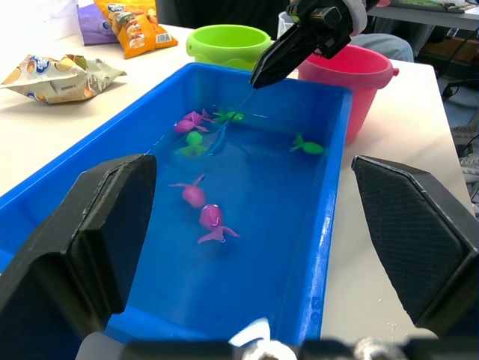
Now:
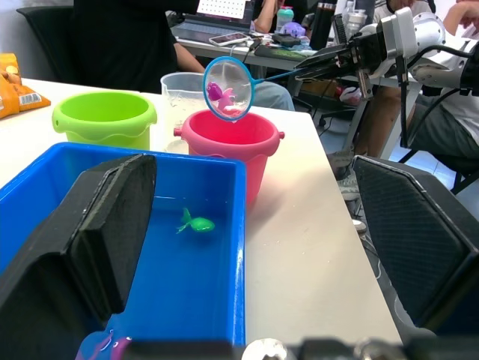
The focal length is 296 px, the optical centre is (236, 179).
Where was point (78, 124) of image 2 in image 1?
[207, 47]
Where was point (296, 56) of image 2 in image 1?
[429, 5]
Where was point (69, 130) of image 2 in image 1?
[199, 54]
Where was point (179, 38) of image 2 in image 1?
out of view
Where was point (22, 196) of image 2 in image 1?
[164, 97]
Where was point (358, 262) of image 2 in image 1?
hidden
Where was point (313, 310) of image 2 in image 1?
hidden
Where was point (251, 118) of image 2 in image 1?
[366, 54]
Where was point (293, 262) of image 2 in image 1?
hidden
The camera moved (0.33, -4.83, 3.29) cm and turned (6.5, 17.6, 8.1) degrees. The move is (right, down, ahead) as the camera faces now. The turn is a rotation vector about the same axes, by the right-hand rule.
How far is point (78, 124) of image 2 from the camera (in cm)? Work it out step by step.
In image 1: (207, 47)
Lens distortion: small
Without the rotation = (207, 47) rotated by (-6.5, -17.6, -8.1) degrees = (95, 88)
Parallax in y = 88 - 124 = -36 px
Pixels from centre = 88 - 179 = -91 px
Depth = (focal length * move down - pixels from centre * move ahead) / parallax = (296 * (-4.83) - (-91) * 3.29) / (-36) = (-1429.68 - (-299.39)) / (-36) = -1130.29 / (-36) = 31.4 cm
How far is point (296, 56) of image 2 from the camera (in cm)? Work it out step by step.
In image 1: (429, 5)
Lens distortion: too large to triangulate
Depth by eye ~ 112.6 cm
